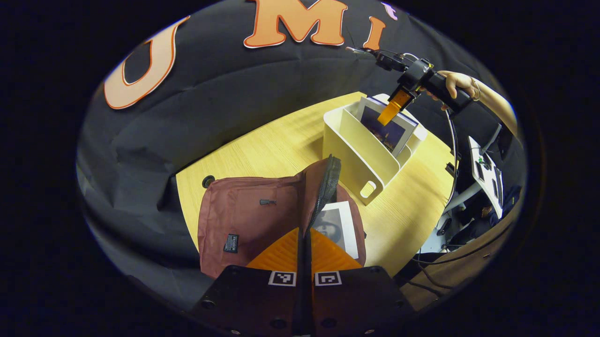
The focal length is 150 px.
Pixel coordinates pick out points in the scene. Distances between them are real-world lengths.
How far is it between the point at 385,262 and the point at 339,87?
877 mm

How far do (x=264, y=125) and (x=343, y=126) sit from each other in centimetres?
34.8

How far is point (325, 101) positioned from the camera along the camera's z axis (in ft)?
2.378

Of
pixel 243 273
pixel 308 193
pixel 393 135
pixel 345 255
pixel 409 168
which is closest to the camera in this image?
pixel 243 273

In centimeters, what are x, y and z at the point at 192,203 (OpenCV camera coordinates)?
(-36.7, 12.9, 41.3)

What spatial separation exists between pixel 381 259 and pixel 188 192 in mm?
676

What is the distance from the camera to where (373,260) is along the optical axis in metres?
0.304

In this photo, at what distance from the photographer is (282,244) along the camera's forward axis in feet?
0.350

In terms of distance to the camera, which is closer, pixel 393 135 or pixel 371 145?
pixel 393 135

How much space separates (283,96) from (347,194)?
457 millimetres

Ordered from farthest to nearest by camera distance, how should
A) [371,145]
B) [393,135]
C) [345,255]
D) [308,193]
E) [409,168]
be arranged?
[409,168] → [371,145] → [393,135] → [308,193] → [345,255]

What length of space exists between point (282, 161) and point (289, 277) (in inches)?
18.23

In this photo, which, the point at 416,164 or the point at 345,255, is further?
the point at 416,164

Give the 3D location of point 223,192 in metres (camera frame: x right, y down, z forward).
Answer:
(-0.180, 0.057, 0.324)

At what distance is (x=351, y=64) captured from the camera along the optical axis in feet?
1.723

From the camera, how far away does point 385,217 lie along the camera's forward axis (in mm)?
375

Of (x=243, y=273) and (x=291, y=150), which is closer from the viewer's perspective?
(x=243, y=273)

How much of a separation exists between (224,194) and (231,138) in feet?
1.039

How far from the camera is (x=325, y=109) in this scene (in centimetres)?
68.4

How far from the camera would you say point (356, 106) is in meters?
0.398

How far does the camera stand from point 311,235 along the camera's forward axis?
12.3 centimetres

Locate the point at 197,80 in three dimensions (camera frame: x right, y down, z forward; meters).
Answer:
(-0.271, -0.276, 0.259)

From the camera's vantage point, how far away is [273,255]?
3.56 inches
